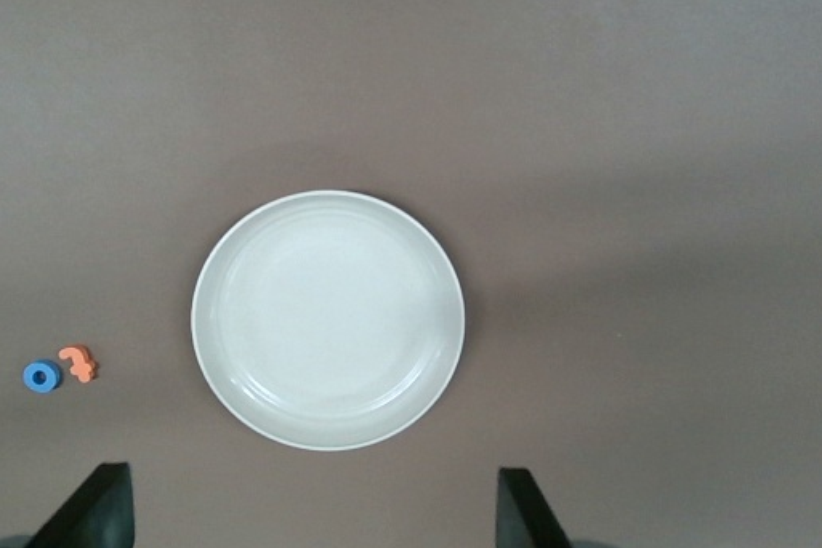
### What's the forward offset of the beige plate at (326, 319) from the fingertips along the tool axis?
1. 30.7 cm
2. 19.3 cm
1

